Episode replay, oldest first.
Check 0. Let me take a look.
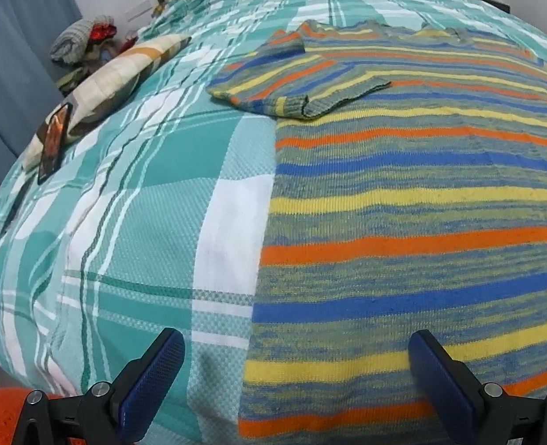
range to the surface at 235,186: 16.6 centimetres
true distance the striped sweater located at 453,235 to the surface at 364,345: 6.8 centimetres
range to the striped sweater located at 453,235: 11.0 centimetres
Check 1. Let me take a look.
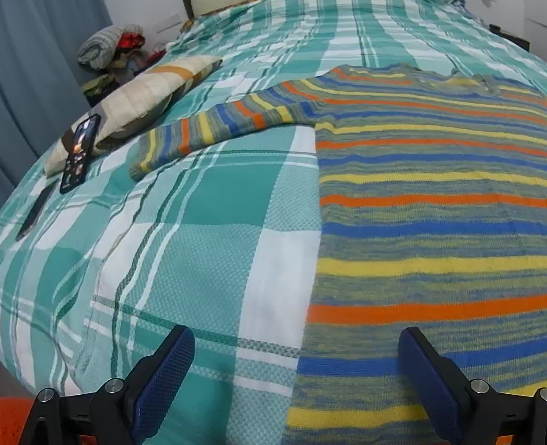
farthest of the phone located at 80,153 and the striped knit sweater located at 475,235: the phone
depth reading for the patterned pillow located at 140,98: 39.7 centimetres
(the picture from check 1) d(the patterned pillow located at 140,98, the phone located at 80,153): 15.3 centimetres
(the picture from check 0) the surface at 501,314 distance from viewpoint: 8.4 centimetres
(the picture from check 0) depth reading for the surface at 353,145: 16.1 centimetres
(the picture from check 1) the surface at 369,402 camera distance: 10.3 centimetres
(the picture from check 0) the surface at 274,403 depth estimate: 9.9 centimetres
